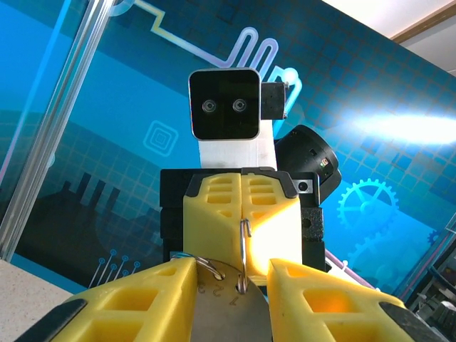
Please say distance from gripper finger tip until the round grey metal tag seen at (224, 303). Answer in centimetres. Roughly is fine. 1 cm
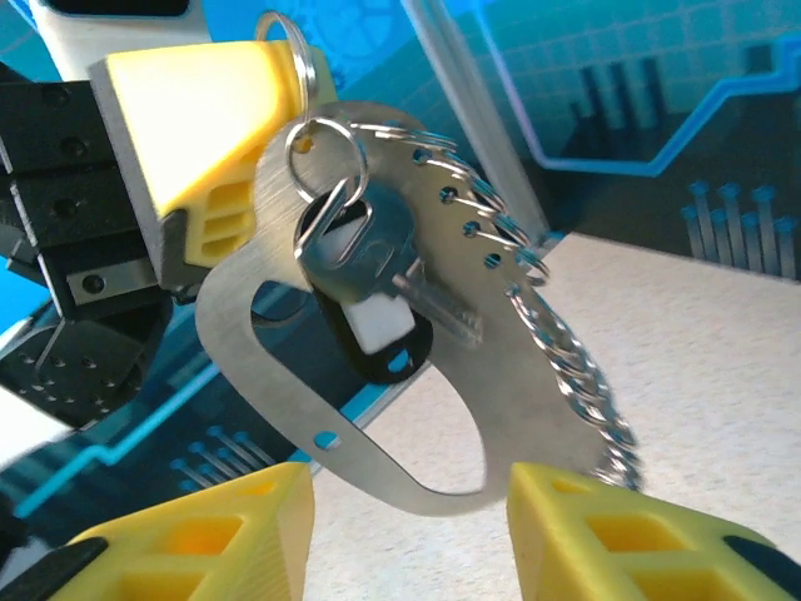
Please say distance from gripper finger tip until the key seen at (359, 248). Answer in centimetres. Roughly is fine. 5 cm
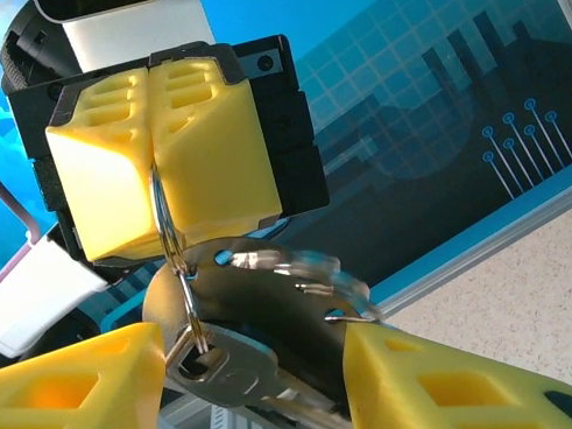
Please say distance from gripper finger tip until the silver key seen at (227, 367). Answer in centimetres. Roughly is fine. 1 cm
